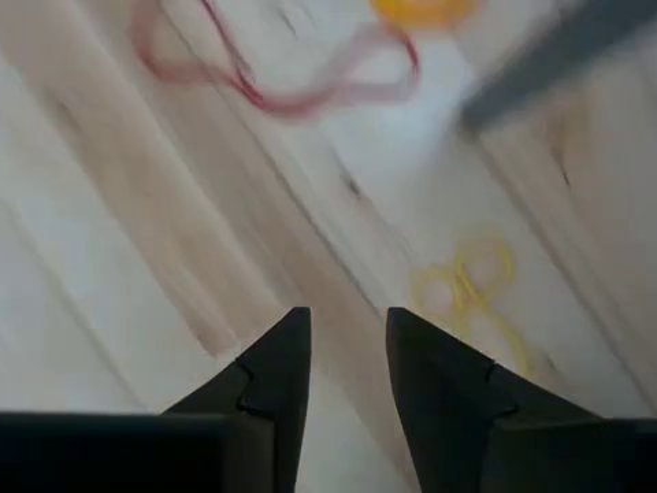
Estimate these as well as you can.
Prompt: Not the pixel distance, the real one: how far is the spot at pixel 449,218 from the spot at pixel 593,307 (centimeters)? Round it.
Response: Looks like 7 centimeters.

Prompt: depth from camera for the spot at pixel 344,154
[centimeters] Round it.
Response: It's roughly 20 centimeters from the lens.

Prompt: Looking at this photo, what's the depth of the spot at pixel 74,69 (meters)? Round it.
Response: Estimated at 0.21 meters.

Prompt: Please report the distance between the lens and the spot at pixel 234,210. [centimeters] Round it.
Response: 21 centimeters or so.

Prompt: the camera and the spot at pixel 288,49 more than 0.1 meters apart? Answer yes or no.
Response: yes

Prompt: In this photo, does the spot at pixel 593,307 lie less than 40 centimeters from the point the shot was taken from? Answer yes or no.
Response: yes

